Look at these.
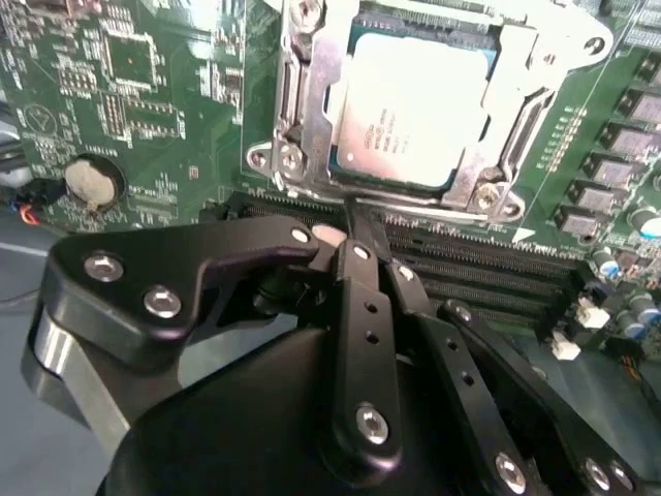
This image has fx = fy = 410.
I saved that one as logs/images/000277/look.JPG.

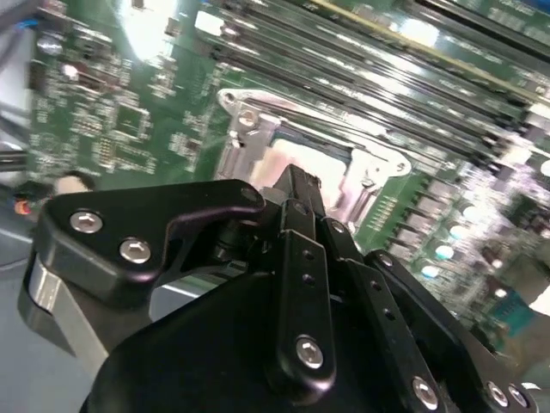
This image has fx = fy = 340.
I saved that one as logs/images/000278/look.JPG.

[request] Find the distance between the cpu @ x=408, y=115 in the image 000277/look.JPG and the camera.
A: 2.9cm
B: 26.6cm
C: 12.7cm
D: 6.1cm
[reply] C: 12.7cm
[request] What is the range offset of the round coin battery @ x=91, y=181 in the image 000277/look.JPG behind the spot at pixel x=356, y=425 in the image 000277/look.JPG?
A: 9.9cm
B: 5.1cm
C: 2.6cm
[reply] A: 9.9cm
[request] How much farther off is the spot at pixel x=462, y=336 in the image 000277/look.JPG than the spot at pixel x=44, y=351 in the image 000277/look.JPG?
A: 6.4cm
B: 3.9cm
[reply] B: 3.9cm
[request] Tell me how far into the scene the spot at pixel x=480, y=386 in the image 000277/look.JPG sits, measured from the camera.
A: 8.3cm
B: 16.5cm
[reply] A: 8.3cm
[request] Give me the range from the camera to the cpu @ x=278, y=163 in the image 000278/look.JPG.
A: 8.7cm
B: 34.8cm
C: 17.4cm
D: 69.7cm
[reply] C: 17.4cm
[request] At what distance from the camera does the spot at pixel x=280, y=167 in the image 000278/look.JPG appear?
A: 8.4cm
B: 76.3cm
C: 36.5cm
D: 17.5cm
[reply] D: 17.5cm
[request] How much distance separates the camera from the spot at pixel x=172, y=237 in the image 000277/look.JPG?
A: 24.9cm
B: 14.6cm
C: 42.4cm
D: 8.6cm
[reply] D: 8.6cm
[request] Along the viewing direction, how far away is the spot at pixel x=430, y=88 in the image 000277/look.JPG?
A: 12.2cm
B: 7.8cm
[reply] A: 12.2cm
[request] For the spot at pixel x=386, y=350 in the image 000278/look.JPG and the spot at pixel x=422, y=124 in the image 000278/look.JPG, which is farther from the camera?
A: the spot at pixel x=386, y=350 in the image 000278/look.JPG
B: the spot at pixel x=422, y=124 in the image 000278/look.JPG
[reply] B: the spot at pixel x=422, y=124 in the image 000278/look.JPG
